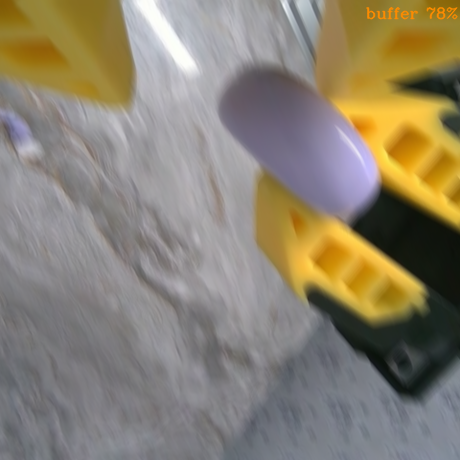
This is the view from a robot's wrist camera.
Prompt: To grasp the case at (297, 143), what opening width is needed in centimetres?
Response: approx. 2.1 cm

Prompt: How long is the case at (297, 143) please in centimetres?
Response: approx. 4.6 cm

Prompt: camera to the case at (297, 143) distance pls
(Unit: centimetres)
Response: approx. 8.6 cm

